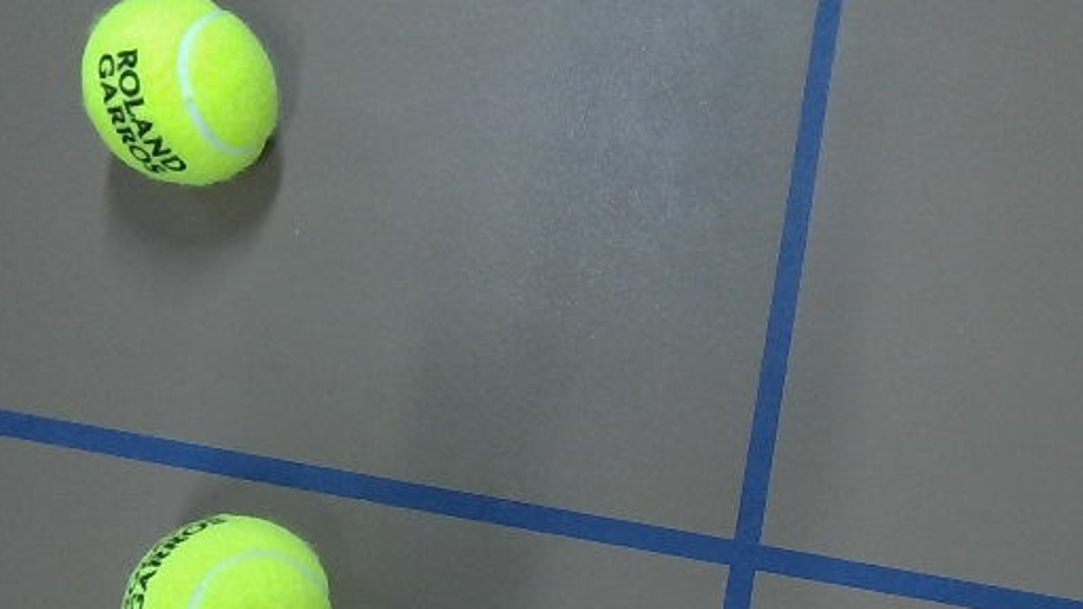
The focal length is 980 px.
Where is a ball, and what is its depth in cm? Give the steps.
Location: (176, 75)
Edge pixels: (83, 87), (276, 87)
Apparent size = 276 − 83 = 193 px
Physical size ≈ 6.6 cm
Depth = focal length × physical size / apparent size = 980 × 6.6 / 193 = 33.5 cm
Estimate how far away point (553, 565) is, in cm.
37.8
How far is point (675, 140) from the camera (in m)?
0.402
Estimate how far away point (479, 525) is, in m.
0.380
